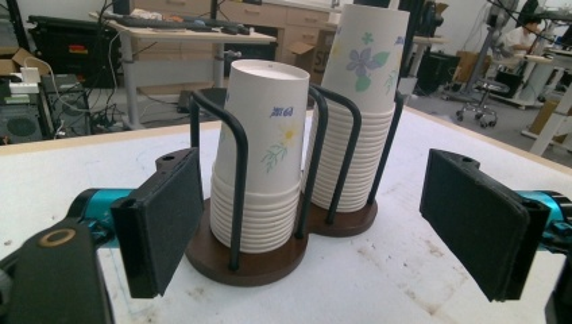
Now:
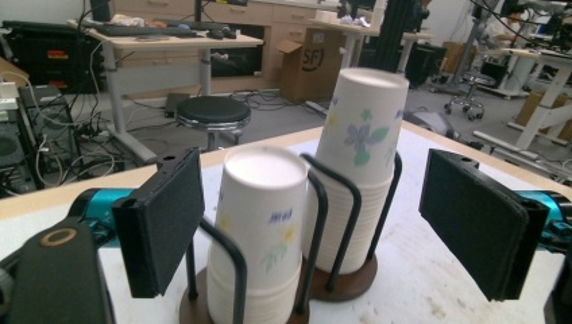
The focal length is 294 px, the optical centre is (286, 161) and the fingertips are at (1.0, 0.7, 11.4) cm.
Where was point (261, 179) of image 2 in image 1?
[264, 74]
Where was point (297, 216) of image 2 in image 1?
[297, 118]
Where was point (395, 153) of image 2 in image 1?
[396, 86]
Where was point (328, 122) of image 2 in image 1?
[332, 52]
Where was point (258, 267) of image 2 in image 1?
[259, 165]
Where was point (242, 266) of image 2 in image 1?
[243, 144]
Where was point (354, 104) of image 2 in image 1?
[356, 29]
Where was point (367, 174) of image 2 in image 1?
[368, 101]
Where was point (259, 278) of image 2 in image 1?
[259, 179]
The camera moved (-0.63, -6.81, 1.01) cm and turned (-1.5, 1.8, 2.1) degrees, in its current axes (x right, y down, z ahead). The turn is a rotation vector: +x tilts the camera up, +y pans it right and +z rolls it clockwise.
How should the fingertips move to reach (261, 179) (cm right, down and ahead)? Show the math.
In image 1: (264, 74)
Lens distortion: small
Corrected for the turn = (264, 74) rotated by (1.5, -1.8, -2.1) degrees = (251, 66)
Disparity in y = 66 - 179 = -113 px
Pixels from centre = 66 - 161 = -95 px
Depth = (focal length * move down - pixels from centre * move ahead) / disparity = (294 * (-6.81) - (-95) * 1.01) / (-113) = (-2002.14 - (-95.95)) / (-113) = -1906.19 / (-113) = 16.9 cm
Right of the camera = (x - centre x) * depth / focal length = (261 - 286) * 16.9 / 294 = -1.4 cm
Down from the camera = (y - centre y) * depth / focal length = (179 - 161) * 16.9 / 294 = 1.0 cm
Offset = (right, down, depth) - fingertips = (-1.4, 1.0, 16.9) - (1.0, 0.7, 11.4) = (-2.4, 0.3, 5.5) cm
If I closed now, would that point be between the fingertips? no
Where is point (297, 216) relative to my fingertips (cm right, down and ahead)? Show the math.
In image 1: (297, 118)
Lens distortion: small
Corrected for the turn = (297, 118) rotated by (1.5, -1.8, -2.1) degrees = (286, 110)
Disparity in y = 110 - 216 = -106 px
Pixels from centre = 110 - 161 = -51 px
Depth = (focal length * move down - pixels from centre * move ahead) / disparity = (294 * (-6.81) - (-51) * 1.01) / (-106) = (-2002.14 - (-51.51)) / (-106) = -1950.63 / (-106) = 18.4 cm
Right of the camera = (x - centre x) * depth / focal length = (297 - 286) * 18.4 / 294 = 0.7 cm
Down from the camera = (y - centre y) * depth / focal length = (216 - 161) * 18.4 / 294 = 3.4 cm
Offset = (right, down, depth) - fingertips = (0.7, 3.4, 18.4) - (1.0, 0.7, 11.4) = (-0.3, 2.7, 7.0) cm
If I closed now, would that point be between the fingertips? no
